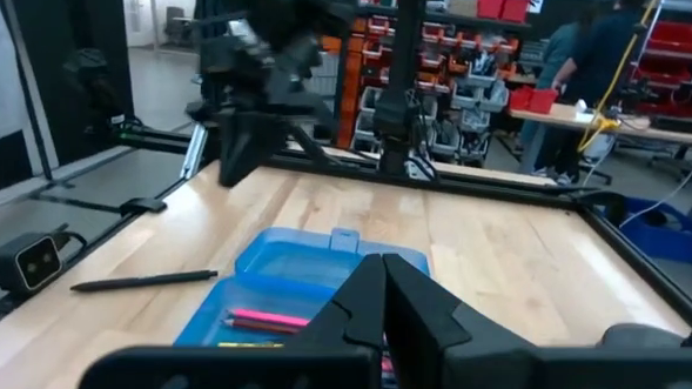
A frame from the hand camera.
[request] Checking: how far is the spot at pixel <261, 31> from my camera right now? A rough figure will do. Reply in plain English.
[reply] 0.36 metres or so.
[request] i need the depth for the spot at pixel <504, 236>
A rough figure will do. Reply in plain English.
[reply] Somewhere near 0.58 metres.
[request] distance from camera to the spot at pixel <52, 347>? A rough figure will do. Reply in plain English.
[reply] That's 0.31 metres.
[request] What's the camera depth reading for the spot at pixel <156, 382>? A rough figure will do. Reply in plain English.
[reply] Maybe 0.04 metres.
